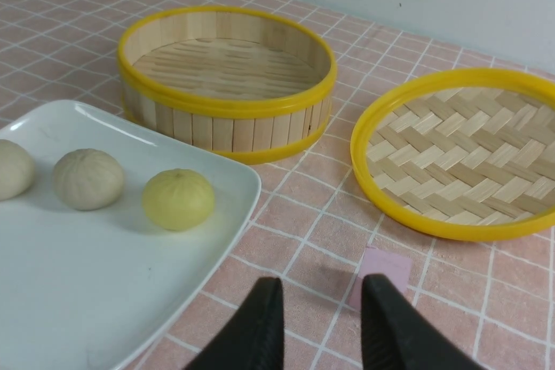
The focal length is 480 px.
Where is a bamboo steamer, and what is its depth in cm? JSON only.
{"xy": [228, 70], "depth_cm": 55.3}
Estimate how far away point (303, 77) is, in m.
0.561
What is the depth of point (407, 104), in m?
0.532
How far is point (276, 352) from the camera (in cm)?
9.9
